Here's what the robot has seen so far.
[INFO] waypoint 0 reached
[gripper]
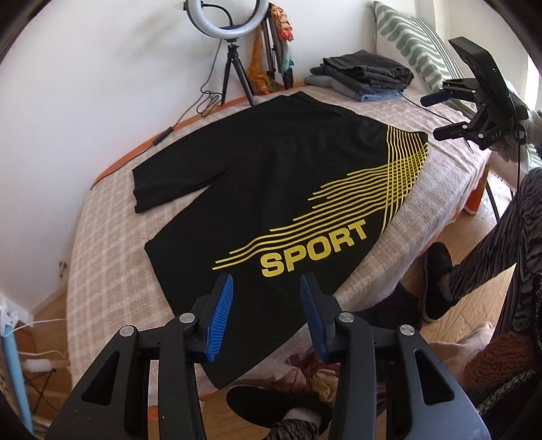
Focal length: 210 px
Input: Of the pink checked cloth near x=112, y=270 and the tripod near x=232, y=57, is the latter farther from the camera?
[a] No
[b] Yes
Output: b
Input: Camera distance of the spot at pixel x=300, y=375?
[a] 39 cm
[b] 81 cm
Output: a
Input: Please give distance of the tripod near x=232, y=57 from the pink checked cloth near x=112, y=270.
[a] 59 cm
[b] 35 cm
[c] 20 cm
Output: a
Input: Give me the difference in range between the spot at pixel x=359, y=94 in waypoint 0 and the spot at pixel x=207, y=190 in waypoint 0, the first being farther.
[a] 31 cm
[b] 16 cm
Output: b
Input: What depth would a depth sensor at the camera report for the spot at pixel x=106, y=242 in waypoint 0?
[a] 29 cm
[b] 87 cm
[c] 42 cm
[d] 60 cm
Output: a
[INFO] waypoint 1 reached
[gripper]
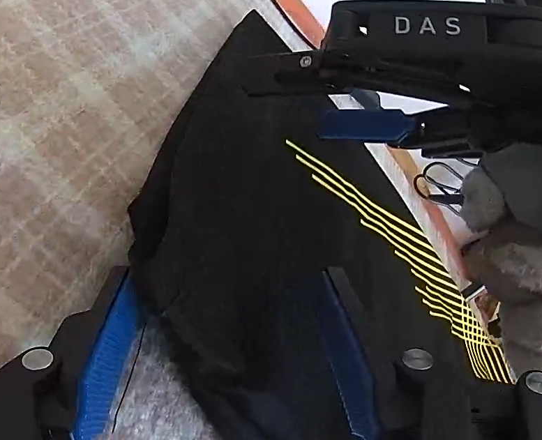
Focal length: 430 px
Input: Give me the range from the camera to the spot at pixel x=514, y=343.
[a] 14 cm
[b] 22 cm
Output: a
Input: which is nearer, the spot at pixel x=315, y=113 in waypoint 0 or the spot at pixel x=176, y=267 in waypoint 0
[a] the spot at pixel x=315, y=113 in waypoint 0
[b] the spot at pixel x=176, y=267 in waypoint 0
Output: b
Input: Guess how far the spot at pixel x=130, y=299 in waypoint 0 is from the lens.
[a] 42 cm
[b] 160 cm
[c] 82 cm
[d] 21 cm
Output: d
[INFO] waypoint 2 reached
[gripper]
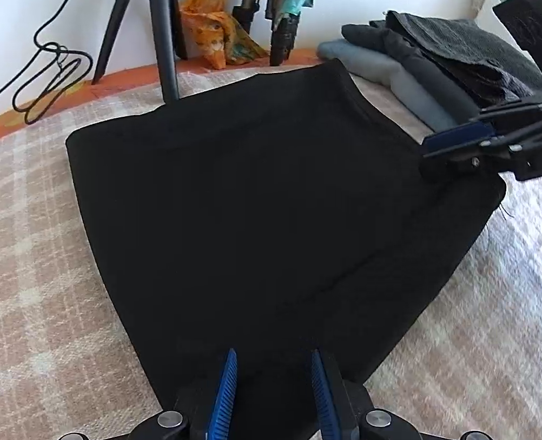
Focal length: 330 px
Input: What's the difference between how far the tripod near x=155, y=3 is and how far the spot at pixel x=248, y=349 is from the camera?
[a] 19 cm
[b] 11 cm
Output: b
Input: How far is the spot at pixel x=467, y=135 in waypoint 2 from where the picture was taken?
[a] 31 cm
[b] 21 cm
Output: b
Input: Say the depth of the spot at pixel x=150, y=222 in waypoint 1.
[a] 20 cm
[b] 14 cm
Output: b
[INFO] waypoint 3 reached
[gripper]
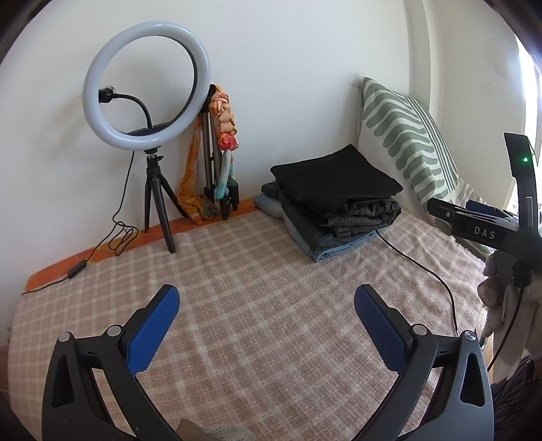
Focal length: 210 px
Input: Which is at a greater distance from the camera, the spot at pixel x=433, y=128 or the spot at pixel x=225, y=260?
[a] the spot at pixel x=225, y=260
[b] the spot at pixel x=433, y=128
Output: b
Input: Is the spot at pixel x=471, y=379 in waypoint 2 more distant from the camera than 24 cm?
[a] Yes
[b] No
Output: b
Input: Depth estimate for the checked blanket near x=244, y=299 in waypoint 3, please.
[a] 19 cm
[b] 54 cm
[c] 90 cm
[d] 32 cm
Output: d
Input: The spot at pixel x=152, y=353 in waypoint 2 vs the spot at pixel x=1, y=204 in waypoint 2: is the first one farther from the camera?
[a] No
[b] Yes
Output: a
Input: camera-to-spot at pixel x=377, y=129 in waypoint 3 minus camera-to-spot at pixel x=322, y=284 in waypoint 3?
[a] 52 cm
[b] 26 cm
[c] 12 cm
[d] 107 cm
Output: b
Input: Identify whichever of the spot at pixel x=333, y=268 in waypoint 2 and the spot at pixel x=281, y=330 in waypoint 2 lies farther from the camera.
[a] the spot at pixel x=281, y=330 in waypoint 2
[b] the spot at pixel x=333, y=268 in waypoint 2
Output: b
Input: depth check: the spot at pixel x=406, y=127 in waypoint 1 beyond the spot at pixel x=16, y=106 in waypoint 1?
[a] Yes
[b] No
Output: a
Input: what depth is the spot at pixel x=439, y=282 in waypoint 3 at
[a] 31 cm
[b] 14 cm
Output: a
